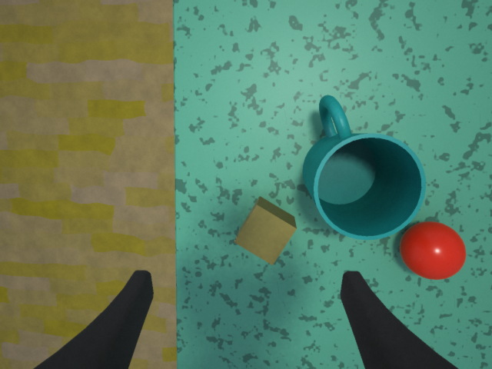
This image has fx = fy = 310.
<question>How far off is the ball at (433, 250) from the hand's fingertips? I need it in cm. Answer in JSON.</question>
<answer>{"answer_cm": 25}</answer>
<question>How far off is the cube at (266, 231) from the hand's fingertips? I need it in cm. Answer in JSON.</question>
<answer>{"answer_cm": 21}</answer>
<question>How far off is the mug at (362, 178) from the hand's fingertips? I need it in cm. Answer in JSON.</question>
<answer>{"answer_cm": 26}</answer>
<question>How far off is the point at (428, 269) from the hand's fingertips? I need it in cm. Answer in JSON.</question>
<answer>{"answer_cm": 26}</answer>
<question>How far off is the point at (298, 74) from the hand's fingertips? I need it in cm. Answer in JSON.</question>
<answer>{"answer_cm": 27}</answer>
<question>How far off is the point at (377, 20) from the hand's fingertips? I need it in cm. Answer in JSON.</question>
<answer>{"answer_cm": 31}</answer>
